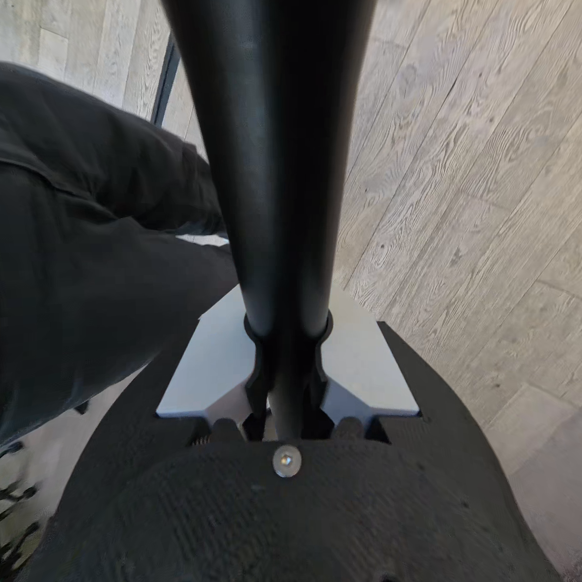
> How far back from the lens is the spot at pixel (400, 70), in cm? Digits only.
74.3
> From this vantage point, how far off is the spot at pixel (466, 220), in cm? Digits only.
76.8
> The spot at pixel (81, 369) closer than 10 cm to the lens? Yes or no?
No
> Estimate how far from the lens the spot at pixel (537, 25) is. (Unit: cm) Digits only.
64.5
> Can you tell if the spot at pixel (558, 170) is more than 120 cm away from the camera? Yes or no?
No
